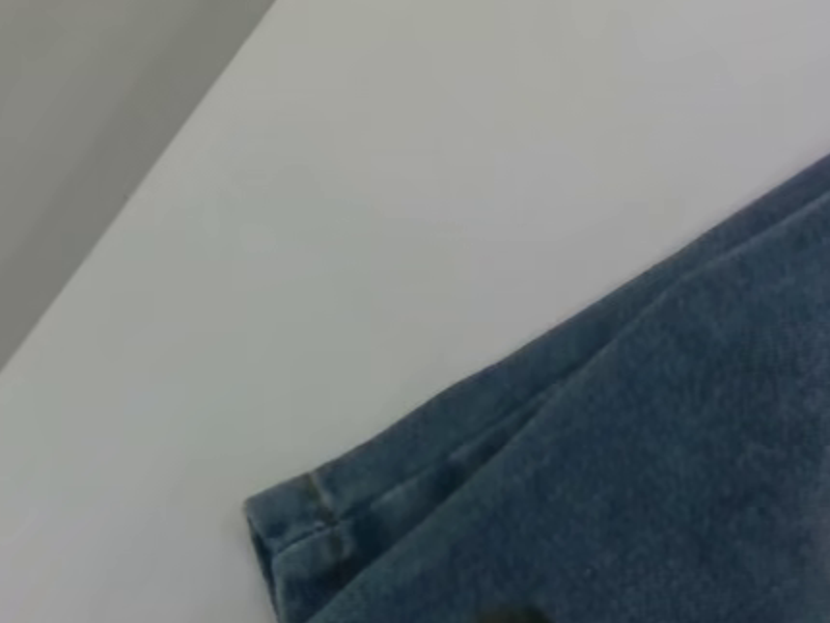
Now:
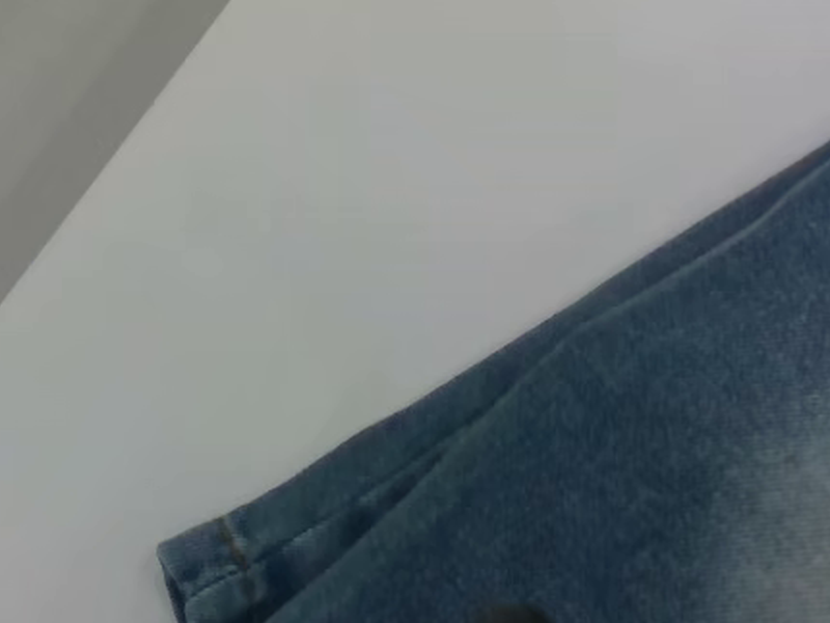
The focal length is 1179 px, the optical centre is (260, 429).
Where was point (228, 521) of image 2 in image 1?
[315, 477]
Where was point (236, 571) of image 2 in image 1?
[323, 527]
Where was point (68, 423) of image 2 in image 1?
[153, 379]
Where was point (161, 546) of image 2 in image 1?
[247, 502]
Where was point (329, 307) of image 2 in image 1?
[417, 261]
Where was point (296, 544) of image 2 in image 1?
[384, 501]
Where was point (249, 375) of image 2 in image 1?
[336, 330]
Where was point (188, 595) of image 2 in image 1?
[275, 550]
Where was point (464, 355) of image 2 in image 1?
[558, 308]
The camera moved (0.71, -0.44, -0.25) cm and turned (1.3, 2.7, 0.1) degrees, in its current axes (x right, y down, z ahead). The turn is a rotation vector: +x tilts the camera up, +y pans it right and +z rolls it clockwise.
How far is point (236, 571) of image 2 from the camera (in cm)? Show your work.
In image 1: (323, 527)
Lens distortion: small
Corrected for the turn = (323, 527) rotated by (-1.3, -2.7, -0.1) degrees = (268, 554)
Parallax in x = 268 - 236 = 32 px
Pixels from centre = 268 - 260 = 8 px
Depth = (focal length * move right - pixels from centre * move ahead) / parallax = (1179 * 0.71 - 8 * (-0.25)) / 32 = (837.09 - (-2)) / 32 = 839.09 / 32 = 26.2 cm
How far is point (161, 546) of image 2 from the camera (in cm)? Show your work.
In image 1: (247, 502)
Lens distortion: small
Corrected for the turn = (247, 502) rotated by (-1.3, -2.7, -0.1) degrees = (191, 529)
Parallax in x = 191 - 161 = 30 px
Pixels from centre = 191 - 260 = -69 px
Depth = (focal length * move right - pixels from centre * move ahead) / parallax = (1179 * 0.71 - (-69) * (-0.25)) / 30 = (837.09 - 17.25) / 30 = 819.84 / 30 = 27.3 cm
